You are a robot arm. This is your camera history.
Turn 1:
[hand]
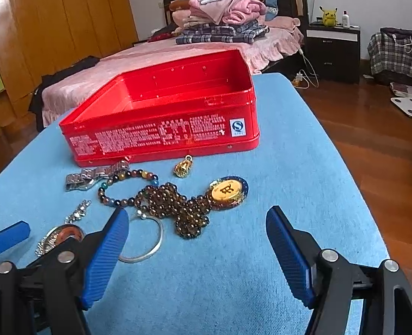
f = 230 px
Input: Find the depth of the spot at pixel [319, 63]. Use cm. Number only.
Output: 165
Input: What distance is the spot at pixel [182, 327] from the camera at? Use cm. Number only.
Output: 12
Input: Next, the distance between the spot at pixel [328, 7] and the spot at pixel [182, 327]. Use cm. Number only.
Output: 245
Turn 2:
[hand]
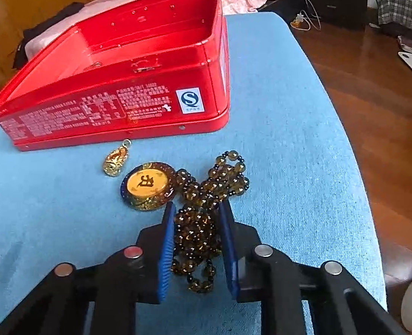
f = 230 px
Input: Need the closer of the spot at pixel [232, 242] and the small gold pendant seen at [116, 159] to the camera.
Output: spot at pixel [232, 242]
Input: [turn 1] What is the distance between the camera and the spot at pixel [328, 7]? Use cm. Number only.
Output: 158
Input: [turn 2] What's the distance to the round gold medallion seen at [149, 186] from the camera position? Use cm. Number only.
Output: 14
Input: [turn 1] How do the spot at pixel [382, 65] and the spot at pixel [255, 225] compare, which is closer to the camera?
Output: spot at pixel [255, 225]
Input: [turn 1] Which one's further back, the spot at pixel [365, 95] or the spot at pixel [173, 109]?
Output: spot at pixel [365, 95]
